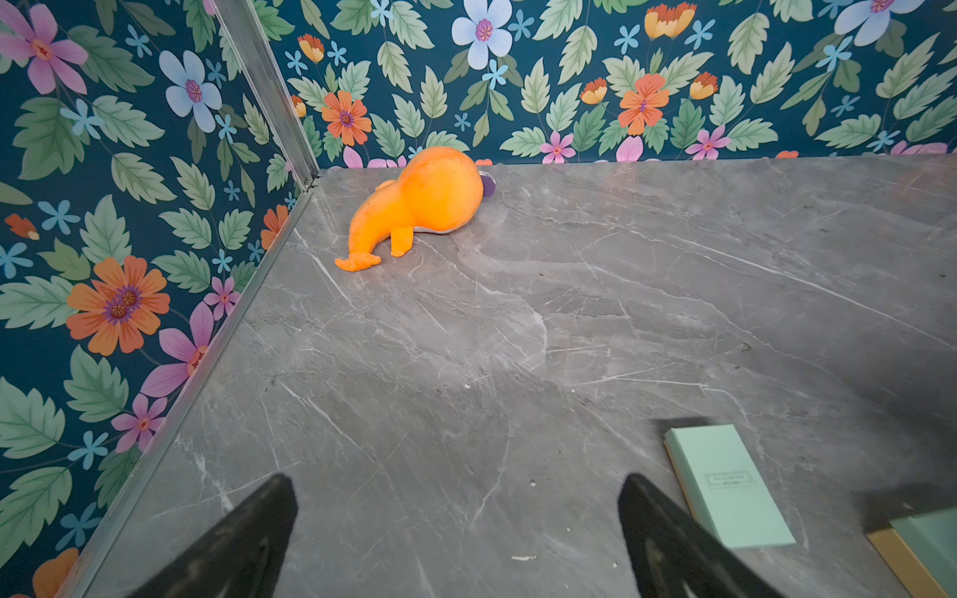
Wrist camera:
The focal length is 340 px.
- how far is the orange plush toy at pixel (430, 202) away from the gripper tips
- Around 15.1 inches, I'd say.
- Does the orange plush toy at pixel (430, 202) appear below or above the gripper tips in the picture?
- In the picture, the orange plush toy at pixel (430, 202) is above the gripper tips.
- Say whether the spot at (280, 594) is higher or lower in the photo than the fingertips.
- In the photo, the spot at (280, 594) appears lower than the fingertips.
